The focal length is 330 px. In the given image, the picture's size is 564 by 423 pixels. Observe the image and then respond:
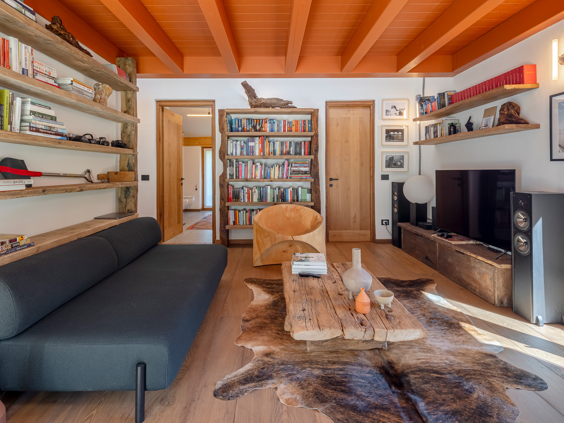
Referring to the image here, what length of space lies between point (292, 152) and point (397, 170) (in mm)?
1672

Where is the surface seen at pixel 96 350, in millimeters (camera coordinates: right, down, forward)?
(-796, 596, 1425)

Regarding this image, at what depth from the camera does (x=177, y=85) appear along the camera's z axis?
496 cm

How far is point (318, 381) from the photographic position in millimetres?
1755

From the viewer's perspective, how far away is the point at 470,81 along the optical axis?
4.03 metres

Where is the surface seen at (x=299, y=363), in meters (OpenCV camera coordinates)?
(0.10, 0.89, 1.94)

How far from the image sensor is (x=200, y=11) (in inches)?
121

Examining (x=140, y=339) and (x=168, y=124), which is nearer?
(x=140, y=339)

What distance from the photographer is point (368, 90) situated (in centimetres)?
508

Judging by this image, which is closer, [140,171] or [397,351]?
[397,351]

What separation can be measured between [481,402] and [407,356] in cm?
48

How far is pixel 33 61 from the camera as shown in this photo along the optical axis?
217 cm

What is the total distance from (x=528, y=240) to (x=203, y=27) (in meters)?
3.52

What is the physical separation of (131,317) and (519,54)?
155 inches

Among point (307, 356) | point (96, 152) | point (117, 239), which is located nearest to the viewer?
point (307, 356)

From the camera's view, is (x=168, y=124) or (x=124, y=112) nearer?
(x=124, y=112)

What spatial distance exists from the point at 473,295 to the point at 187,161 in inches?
347

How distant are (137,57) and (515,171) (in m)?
4.40

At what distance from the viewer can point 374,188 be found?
5213 mm

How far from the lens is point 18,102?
2.03 meters

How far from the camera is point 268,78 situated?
195 inches

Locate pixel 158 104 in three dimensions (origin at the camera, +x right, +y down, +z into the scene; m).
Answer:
(-1.88, -1.62, 5.03)

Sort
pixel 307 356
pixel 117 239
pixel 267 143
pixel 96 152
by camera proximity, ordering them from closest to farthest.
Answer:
pixel 307 356 < pixel 117 239 < pixel 96 152 < pixel 267 143
